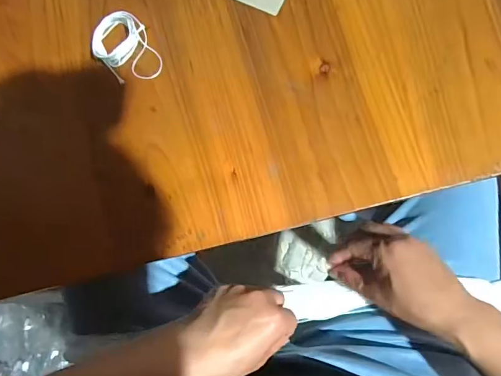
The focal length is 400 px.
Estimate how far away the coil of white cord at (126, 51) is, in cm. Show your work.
Edge pixels: (99, 22), (156, 78)
True size ≈ 6.4 cm
Apparent size = √((156 - 99)² + (78 - 22)²) = 80 px
Distance = focal length × true size / apparent size = 400 × 6.4 / 80 = 32.0 cm
